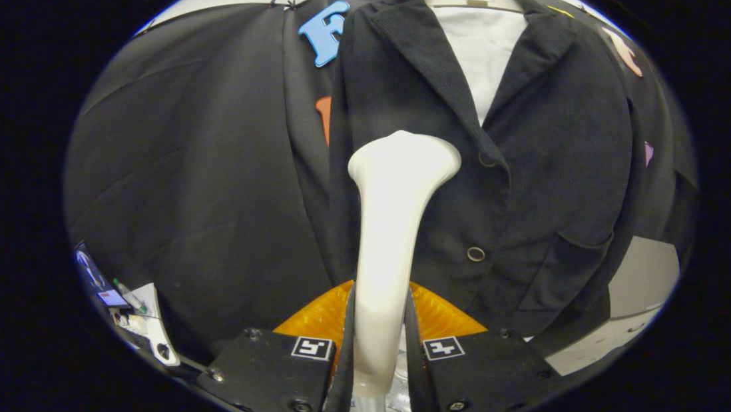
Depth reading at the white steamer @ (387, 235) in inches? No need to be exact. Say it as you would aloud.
Five inches
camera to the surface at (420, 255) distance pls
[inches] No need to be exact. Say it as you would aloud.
Ten inches
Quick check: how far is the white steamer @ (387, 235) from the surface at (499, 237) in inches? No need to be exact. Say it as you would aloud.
Six inches
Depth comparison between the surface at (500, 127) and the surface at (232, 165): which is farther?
The surface at (232, 165)
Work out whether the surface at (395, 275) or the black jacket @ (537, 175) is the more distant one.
The black jacket @ (537, 175)
